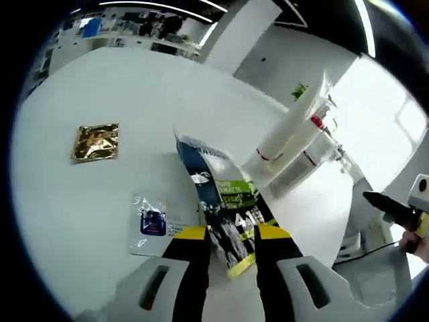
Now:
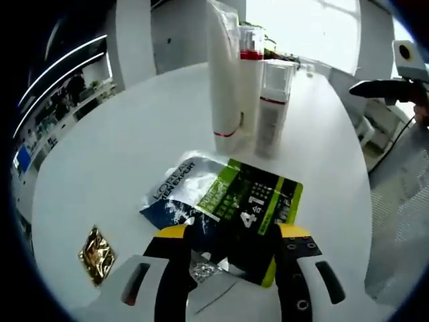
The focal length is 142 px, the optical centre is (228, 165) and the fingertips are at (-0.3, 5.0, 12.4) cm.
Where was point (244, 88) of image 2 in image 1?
[295, 139]
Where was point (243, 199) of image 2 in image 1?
[243, 208]
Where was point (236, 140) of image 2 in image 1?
[264, 167]
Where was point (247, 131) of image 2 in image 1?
[274, 168]
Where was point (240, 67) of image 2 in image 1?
[306, 124]
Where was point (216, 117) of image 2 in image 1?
[266, 140]
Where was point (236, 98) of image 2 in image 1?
[287, 140]
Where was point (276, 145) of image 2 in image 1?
[287, 191]
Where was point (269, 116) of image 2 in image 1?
[300, 167]
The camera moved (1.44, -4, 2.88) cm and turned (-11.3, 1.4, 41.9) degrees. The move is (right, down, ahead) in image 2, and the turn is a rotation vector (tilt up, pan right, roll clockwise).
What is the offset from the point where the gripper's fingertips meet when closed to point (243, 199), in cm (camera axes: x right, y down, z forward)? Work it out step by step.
Match in image 1: (243, 208)
Lens distortion: small
Without the rotation = (243, 208) rotated by (11.3, -1.4, -41.9) degrees = (254, 162)
Shift in y = 162 - 199 = -37 px
Pixels from centre = 162 - 165 = -3 px
Depth = (focal length * move down - pixels from centre * move ahead) / shift = (142 * (-4) - (-3) * 2.88) / (-37) = (-568 - (-8.64)) / (-37) = -559.36 / (-37) = 15.1 cm
Right of the camera = (x - centre x) * depth / focal length = (243 - 228) * 15.1 / 142 = 1.6 cm
Down from the camera = (y - centre y) * depth / focal length = (199 - 165) * 15.1 / 142 = 3.6 cm
Offset = (right, down, depth) - fingertips = (1.6, 3.6, 15.1) - (-0.3, 5.0, 12.4) = (1.9, -1.4, 2.7) cm
Would the fingertips close on that exact spot? no
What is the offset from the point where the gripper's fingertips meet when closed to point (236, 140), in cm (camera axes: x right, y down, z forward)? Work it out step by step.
Match in image 1: (264, 167)
Lens distortion: small
Without the rotation = (264, 167) rotated by (11.3, -1.4, -41.9) degrees = (244, 117)
Shift in y = 117 - 140 = -23 px
Pixels from centre = 117 - 165 = -48 px
Depth = (focal length * move down - pixels from centre * move ahead) / shift = (142 * (-4) - (-48) * 2.88) / (-23) = (-568 - (-138.24)) / (-23) = -429.76 / (-23) = 18.7 cm
Right of the camera = (x - centre x) * depth / focal length = (236 - 228) * 18.7 / 142 = 1.1 cm
Down from the camera = (y - centre y) * depth / focal length = (140 - 165) * 18.7 / 142 = -3.3 cm
Offset = (right, down, depth) - fingertips = (1.1, -3.3, 18.7) - (-0.3, 5.0, 12.4) = (1.4, -8.3, 6.3) cm
Would the fingertips close on that exact spot? no
